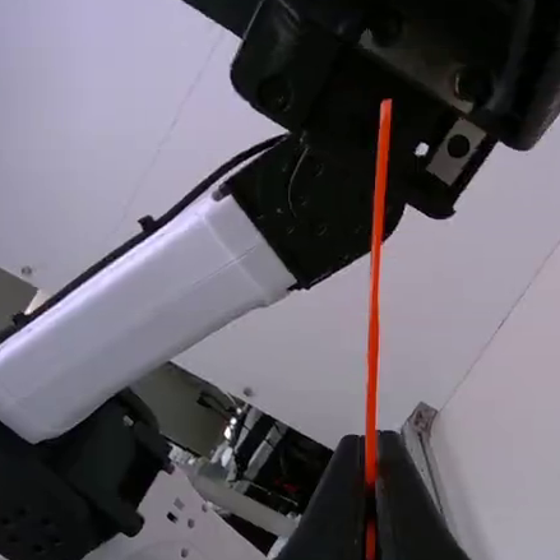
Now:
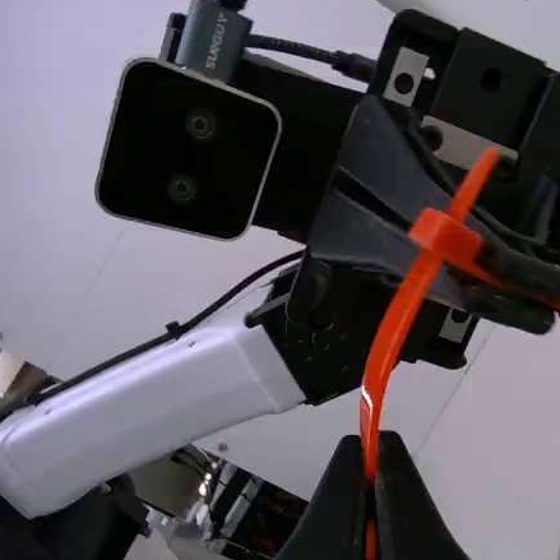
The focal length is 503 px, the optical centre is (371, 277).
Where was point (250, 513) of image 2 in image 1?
[273, 458]
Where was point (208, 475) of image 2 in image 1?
[233, 419]
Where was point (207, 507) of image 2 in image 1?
[231, 449]
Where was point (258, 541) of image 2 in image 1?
[280, 485]
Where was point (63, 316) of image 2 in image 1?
[92, 253]
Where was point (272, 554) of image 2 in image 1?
[293, 497]
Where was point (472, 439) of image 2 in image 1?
[503, 396]
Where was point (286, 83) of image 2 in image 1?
moved
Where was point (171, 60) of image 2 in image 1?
moved
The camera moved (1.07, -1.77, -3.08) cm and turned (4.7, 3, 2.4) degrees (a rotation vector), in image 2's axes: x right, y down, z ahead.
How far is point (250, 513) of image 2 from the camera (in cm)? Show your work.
Match in image 1: (273, 458)
Lens distortion: small
With the camera's turn undone = (273, 458) rotated by (-4.7, -3, -2.4) degrees = (250, 513)
Shift in x = 250 - 250 = 0 px, too small to triangulate
Depth by eye ≈ 174.8 cm
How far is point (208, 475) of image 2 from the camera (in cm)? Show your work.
Match in image 1: (233, 419)
Lens distortion: small
With the camera's turn undone = (233, 419) rotated by (-4.7, -3, -2.4) degrees = (207, 474)
Shift in x = 207 - 208 = -1 px, too small to triangulate
Depth by eye ≈ 209.5 cm
